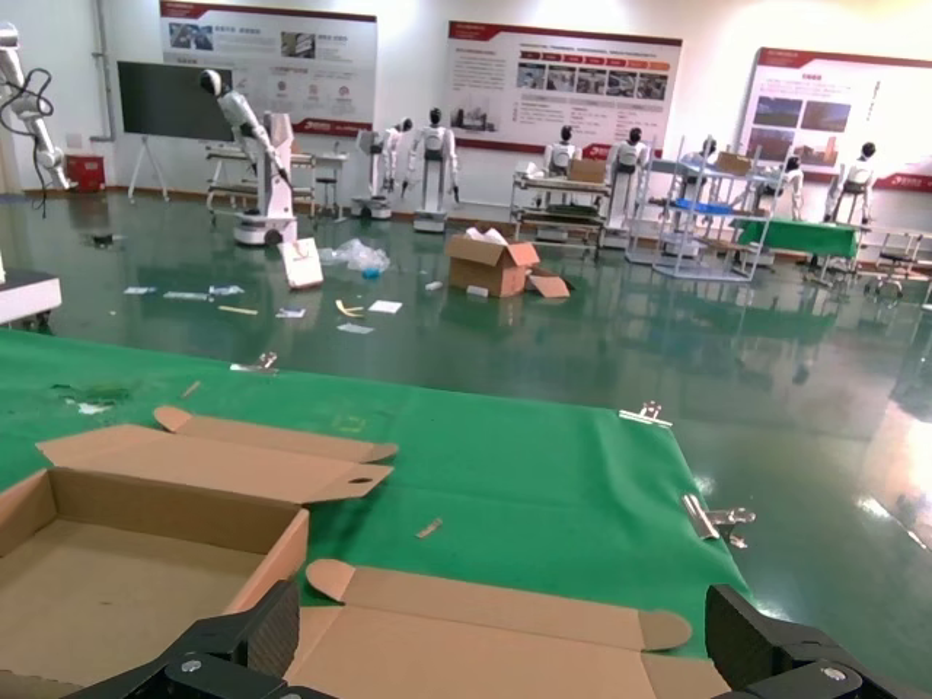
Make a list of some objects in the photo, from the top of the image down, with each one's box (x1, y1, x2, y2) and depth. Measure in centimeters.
1. wall poster board: [160, 1, 377, 137], 609.1 cm
2. wall poster board: [446, 22, 682, 159], 602.4 cm
3. white humanoid robot: [0, 22, 71, 325], 274.9 cm
4. wall poster board: [740, 48, 932, 192], 548.6 cm
5. black display screen: [118, 61, 233, 141], 619.6 cm
6. white humanoid robot: [200, 70, 297, 246], 507.2 cm
7. white humanoid robot: [402, 108, 459, 233], 614.9 cm
8. white humanoid robot: [352, 118, 412, 220], 626.0 cm
9. white humanoid robot: [543, 125, 582, 178], 609.8 cm
10. white humanoid robot: [606, 127, 649, 236], 591.8 cm
11. white humanoid robot: [824, 143, 877, 226], 539.7 cm
12. red box: [66, 154, 106, 192], 641.4 cm
13. green covered table: [738, 218, 858, 258], 507.5 cm
14. open cardboard box: [446, 236, 539, 297], 443.4 cm
15. white plastic bag: [319, 239, 390, 272], 518.1 cm
16. green covered table: [0, 331, 749, 655], 63.2 cm
17. open cardboard box: [0, 408, 396, 699], 50.7 cm
18. open cardboard box: [285, 559, 730, 699], 42.3 cm

